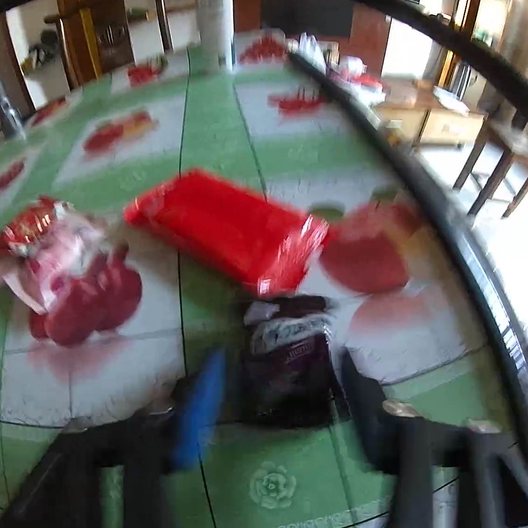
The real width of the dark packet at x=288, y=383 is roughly 35 mm.
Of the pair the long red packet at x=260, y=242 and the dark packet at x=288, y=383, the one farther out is the long red packet.
